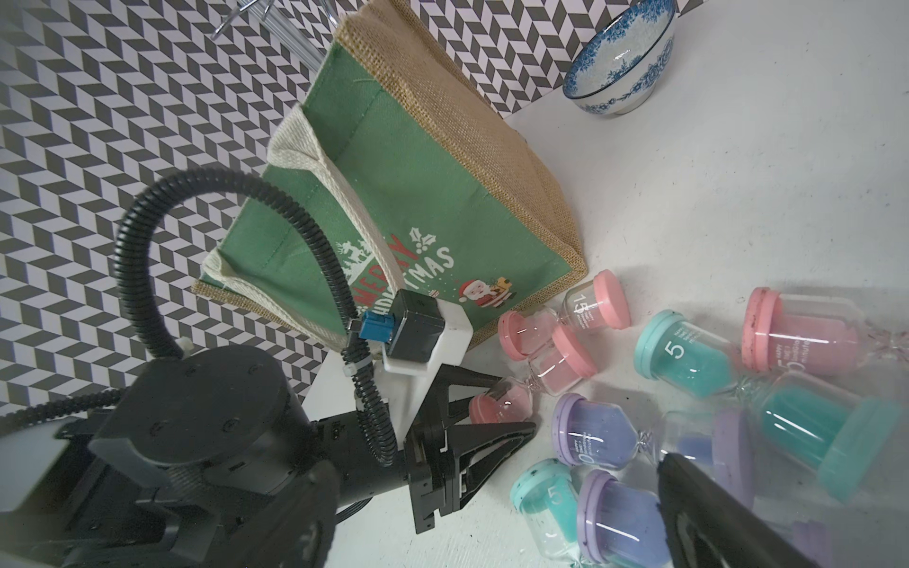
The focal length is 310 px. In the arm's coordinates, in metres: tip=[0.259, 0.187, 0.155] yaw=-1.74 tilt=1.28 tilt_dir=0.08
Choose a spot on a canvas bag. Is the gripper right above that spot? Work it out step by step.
Canvas bag: at (396, 145)
Going straight down, the gripper lands at: (622, 527)
Gap right in the picture ≈ -0.035 m
Gap up in the picture ≈ 0.180 m
Picture right, in the arm's axes = (cos(yaw), sin(yaw)) = (cos(-1.74), sin(-1.74)) = (-0.168, -0.986)
Picture up, in the arm's axes = (-sin(yaw), cos(yaw)) = (0.986, -0.168)
Move = gap right × picture right + gap up × picture up = -0.035 × (-0.168, -0.986) + 0.180 × (0.986, -0.168) = (0.183, 0.004) m
Target = tip + move = (0.259, 0.187) + (0.183, 0.004) = (0.442, 0.191) m
Distance to move = √(0.183² + 0.004²) = 0.183 m
Lined up (within 0.02 m)? 0.183 ≥ 0.02, so no
